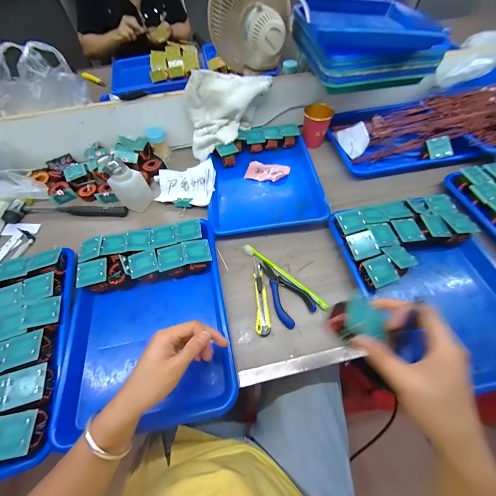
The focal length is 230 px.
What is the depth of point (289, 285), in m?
0.397
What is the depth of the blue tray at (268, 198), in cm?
53.0
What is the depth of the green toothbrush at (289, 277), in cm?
41.7
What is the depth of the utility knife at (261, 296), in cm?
40.2
